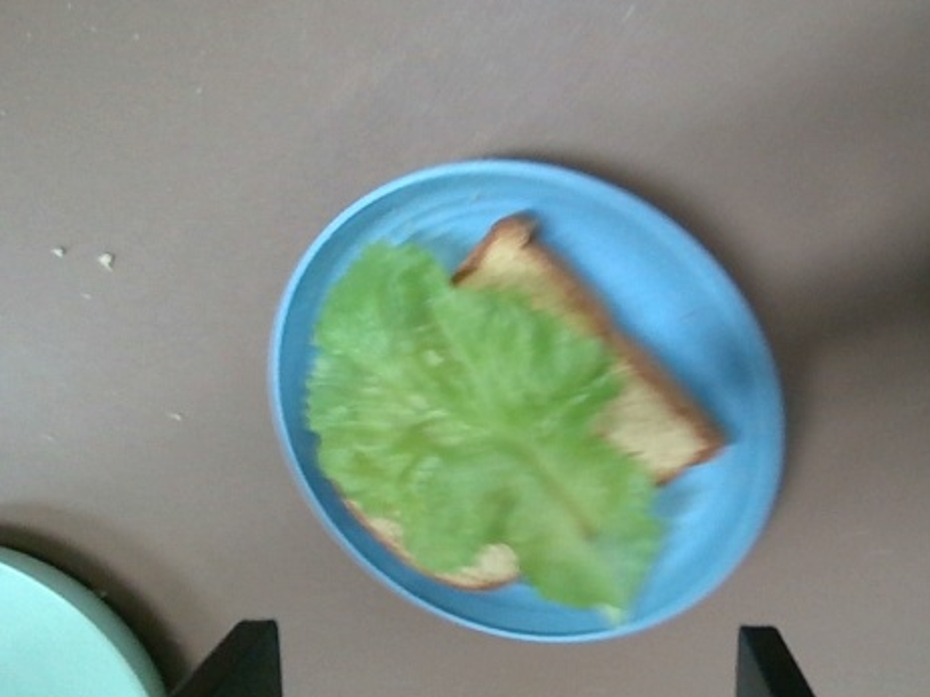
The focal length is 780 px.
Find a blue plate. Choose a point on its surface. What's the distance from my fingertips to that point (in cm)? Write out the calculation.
Where the fingertips would meet: pixel (517, 643), depth ≈ 16.4 cm
Blue plate: pixel (665, 287), depth ≈ 26.2 cm
Forward = object depth - fingertip depth = 26.2 - 16.4 = 9.8 cm
Right of the fingertips ≈ 4.3 cm
Down from the fingertips ≈ -8.4 cm
Total distance = √(forward² + right² + down²) = √(9.8² + 4.3² + (-8.4)²) = 13.6 cm
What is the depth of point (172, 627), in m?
0.412
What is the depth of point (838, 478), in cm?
28.4
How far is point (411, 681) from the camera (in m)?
0.380
